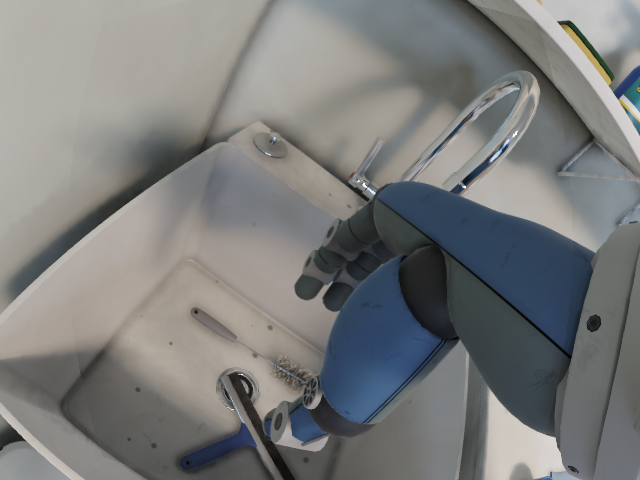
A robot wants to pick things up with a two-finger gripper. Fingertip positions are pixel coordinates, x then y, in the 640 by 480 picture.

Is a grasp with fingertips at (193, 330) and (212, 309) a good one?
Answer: Yes

